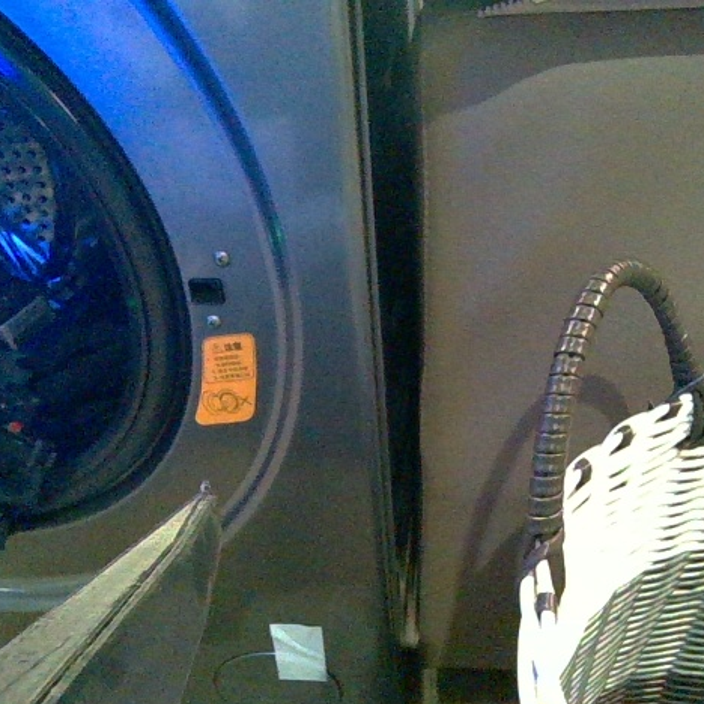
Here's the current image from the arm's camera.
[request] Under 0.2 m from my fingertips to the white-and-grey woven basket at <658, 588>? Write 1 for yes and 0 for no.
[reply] 0
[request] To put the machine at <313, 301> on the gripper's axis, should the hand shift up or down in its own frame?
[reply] down
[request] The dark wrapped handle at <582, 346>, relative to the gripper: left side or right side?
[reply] right
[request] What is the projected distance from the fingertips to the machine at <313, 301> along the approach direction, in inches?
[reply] 8.4
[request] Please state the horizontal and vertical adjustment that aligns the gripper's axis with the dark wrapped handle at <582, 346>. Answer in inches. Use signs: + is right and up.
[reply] 2.1, -1.0
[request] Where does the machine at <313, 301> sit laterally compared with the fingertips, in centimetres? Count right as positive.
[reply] -5.5
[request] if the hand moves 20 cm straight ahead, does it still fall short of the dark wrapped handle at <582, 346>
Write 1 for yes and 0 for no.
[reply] 0
